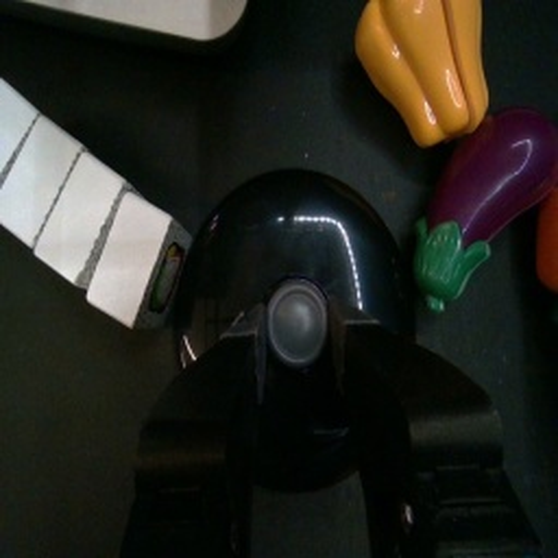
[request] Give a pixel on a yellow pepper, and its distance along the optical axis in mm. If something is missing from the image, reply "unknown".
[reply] (426, 68), 140 mm
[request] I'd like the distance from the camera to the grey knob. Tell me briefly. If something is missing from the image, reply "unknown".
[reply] The grey knob is at a depth of 136 mm.
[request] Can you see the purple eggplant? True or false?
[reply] true
